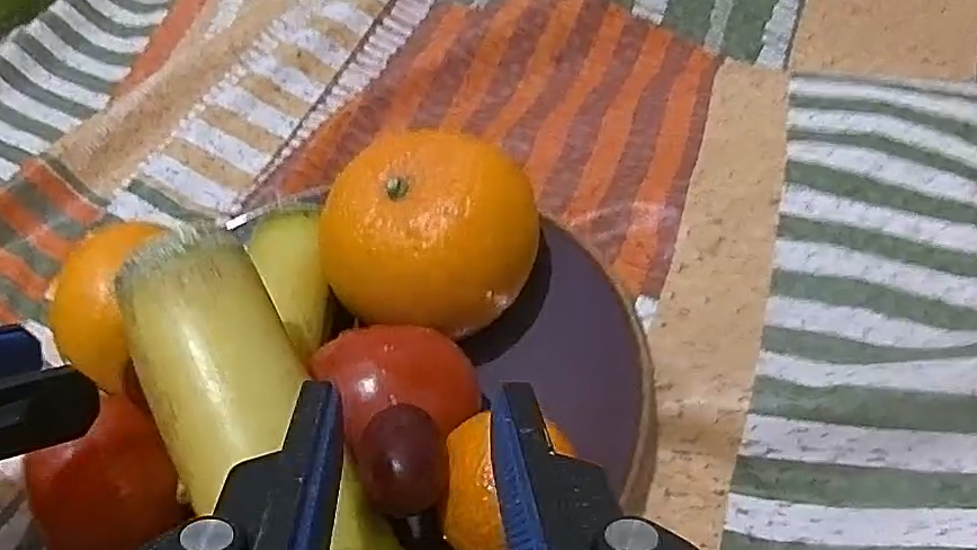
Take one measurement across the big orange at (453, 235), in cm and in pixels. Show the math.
Actual size: about 6.8 cm
Endpoints: (315, 214), (538, 248)
Size in pixels = sqrt((538 - 315)^2 + (248 - 214)^2) = 226 px
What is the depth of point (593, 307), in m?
0.199
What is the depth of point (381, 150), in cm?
21.2
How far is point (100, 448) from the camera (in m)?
0.165
